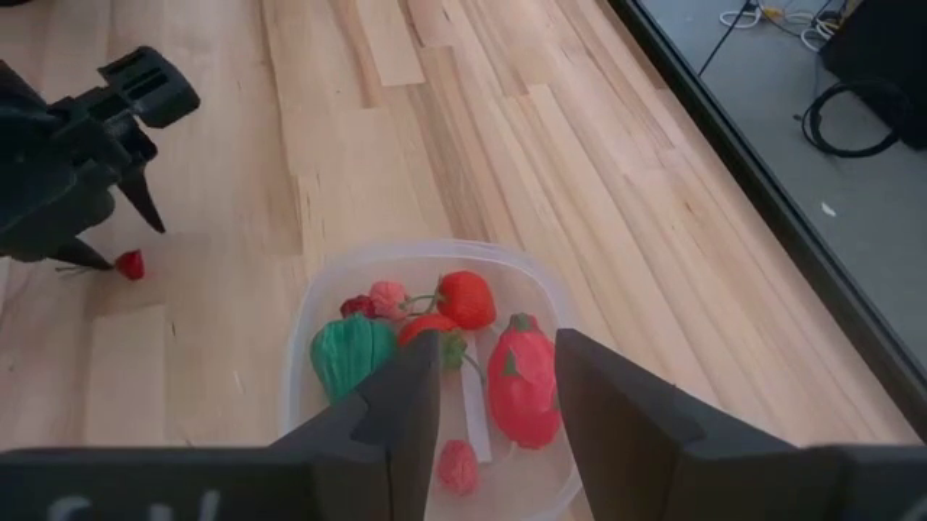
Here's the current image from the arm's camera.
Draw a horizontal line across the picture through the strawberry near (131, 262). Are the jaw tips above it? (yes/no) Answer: no
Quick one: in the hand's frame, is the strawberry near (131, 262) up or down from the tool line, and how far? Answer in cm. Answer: down by 5.4 cm
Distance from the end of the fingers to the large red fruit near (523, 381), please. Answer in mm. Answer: 161 mm
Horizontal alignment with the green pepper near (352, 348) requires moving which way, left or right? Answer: left
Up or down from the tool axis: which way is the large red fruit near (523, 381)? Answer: down
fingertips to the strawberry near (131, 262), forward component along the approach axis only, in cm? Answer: 19.9 cm
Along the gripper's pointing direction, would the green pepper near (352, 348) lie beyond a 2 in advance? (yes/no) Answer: yes
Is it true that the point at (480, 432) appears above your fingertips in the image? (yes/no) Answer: no
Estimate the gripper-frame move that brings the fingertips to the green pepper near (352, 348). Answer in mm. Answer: left by 72 mm, down by 82 mm, forward by 136 mm
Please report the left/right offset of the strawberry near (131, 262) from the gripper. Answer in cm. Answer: left by 23.4 cm
